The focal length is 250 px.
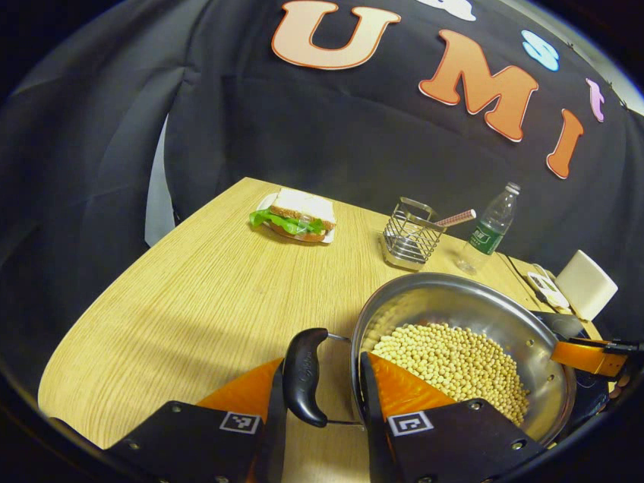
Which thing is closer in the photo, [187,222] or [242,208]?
[187,222]

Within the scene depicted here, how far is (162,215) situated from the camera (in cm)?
69.1

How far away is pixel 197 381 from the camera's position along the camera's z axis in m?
0.145

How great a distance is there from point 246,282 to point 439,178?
2.015 feet

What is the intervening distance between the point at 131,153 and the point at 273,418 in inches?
27.66

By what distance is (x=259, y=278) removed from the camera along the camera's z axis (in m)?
0.284

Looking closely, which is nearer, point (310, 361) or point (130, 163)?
point (310, 361)

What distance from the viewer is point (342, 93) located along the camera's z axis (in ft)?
1.713

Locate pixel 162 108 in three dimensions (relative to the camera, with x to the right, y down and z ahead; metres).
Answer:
(-0.441, -0.419, 0.464)

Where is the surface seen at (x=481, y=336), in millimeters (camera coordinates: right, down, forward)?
(195, 132, 230)

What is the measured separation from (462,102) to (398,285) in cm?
63.5

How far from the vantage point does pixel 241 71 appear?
0.508 m

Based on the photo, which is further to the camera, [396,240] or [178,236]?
[396,240]

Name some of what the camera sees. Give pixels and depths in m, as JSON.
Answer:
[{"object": "table", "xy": [178, 305], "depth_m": 0.207}]

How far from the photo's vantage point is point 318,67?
19.04 inches

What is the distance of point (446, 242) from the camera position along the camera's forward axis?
0.568m

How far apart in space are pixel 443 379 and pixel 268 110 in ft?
2.438

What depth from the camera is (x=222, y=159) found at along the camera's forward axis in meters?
0.693
